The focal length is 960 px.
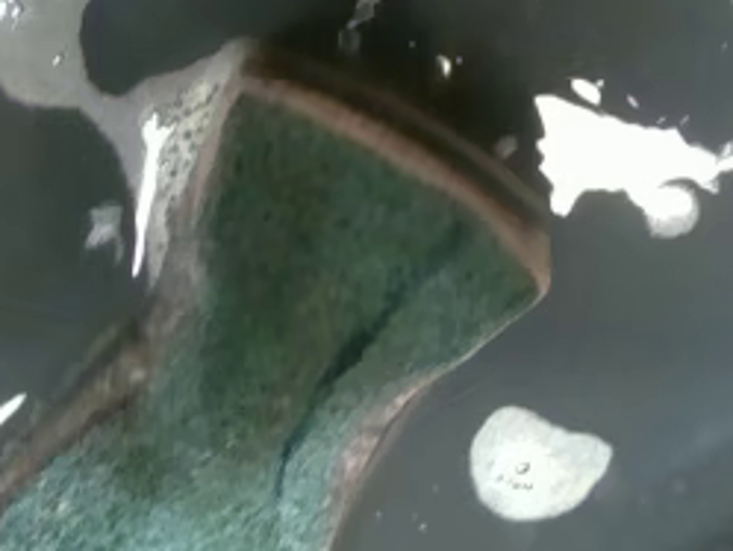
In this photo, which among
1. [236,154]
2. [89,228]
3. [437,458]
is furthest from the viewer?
[437,458]

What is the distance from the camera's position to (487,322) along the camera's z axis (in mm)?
132

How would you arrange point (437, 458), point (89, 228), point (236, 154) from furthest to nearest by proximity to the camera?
point (437, 458), point (89, 228), point (236, 154)

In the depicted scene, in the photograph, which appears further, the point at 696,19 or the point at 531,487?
the point at 531,487

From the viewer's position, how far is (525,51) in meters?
0.14

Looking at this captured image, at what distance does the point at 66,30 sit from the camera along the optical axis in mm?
137

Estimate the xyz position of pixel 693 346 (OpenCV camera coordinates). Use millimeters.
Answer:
(58, 12, 164)

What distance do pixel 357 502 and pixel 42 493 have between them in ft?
0.18

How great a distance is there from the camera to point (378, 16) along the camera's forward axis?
0.14 metres

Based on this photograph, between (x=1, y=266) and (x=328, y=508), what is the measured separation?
0.201 feet

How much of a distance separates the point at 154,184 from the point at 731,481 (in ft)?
0.38

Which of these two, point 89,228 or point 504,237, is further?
point 89,228

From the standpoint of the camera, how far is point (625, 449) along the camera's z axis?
171mm

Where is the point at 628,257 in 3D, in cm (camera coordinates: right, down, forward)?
(4.4, -0.3, 15.7)

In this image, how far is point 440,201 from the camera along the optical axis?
126 mm

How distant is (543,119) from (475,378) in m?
0.05

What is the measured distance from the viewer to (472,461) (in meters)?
0.17

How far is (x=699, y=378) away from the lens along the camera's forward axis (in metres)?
0.17

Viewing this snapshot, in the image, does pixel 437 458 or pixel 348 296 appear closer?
pixel 348 296

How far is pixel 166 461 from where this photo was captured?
136mm

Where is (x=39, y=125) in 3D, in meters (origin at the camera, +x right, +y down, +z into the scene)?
(-0.047, -0.022, 0.142)

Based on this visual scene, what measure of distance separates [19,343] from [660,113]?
107 millimetres
